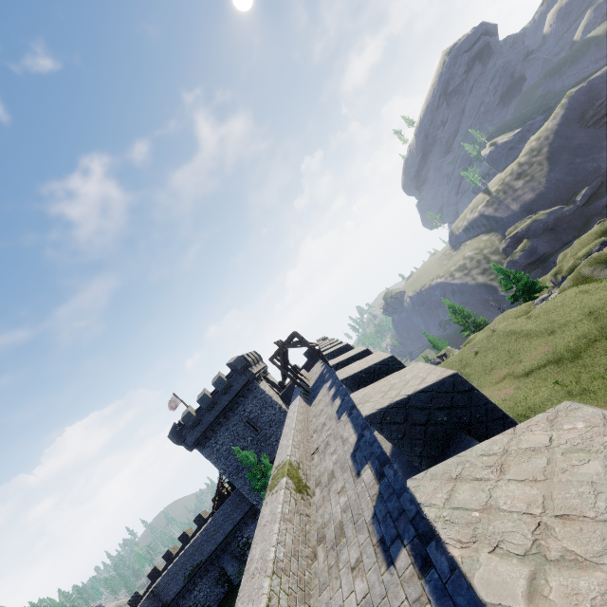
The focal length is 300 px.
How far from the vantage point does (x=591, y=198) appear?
236 feet

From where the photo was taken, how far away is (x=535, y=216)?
74625 millimetres

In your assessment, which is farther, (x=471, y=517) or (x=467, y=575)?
(x=471, y=517)

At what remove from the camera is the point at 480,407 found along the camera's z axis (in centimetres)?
379

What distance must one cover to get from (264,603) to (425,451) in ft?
12.2

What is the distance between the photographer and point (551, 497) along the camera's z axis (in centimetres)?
148

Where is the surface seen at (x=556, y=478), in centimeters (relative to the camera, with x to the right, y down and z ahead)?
(131, 91, 158)

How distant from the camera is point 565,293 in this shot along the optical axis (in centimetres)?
2891

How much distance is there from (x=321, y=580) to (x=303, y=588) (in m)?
0.36

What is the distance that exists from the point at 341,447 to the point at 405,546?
536 centimetres

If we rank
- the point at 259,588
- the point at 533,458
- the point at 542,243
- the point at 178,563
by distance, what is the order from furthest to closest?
the point at 542,243 > the point at 178,563 > the point at 259,588 > the point at 533,458

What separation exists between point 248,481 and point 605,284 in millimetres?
38183

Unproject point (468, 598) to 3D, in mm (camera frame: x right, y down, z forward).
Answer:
(1815, 3259, 3348)

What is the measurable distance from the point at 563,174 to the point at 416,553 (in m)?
105

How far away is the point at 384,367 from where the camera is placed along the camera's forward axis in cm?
680

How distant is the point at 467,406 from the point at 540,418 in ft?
5.87

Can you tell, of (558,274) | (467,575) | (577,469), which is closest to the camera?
(467,575)

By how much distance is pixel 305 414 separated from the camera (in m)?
17.3

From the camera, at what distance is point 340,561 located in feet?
18.7

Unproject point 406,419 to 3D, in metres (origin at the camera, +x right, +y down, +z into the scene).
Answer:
(1.29, 1.45, 3.79)

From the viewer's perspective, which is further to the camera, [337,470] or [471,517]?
[337,470]

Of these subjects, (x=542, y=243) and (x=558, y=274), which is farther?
(x=542, y=243)

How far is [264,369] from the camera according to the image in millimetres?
41562
